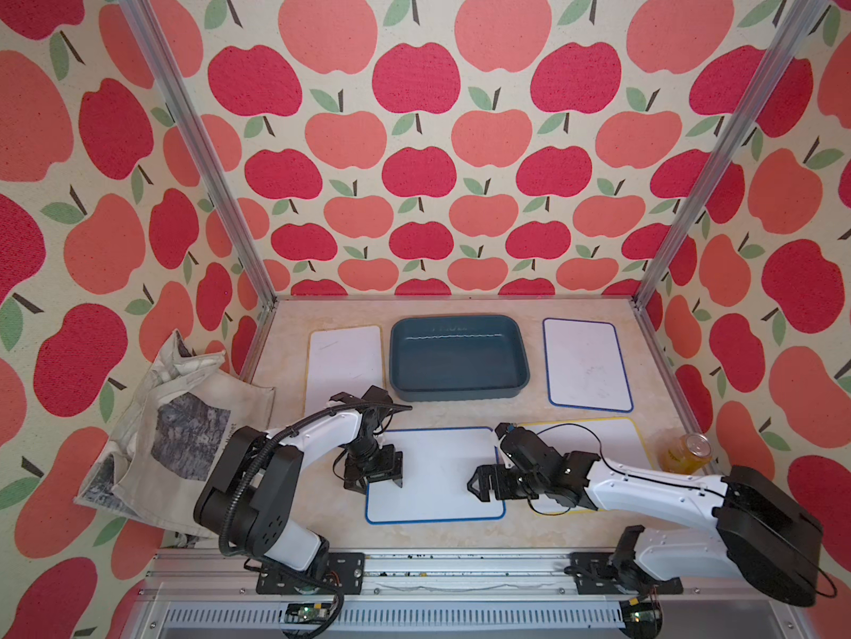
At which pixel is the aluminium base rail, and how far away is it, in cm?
(170, 601), 72.9 cm
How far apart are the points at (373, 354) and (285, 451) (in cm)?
62.7
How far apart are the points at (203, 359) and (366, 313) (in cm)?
47.3
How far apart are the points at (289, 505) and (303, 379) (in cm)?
59.8
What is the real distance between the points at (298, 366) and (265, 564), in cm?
47.8
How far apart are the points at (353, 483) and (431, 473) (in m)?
0.186
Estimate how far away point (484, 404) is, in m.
0.993
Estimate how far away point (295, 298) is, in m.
1.271
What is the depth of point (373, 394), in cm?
77.7
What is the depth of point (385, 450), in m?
0.807
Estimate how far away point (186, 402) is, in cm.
81.8
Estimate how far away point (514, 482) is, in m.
0.731
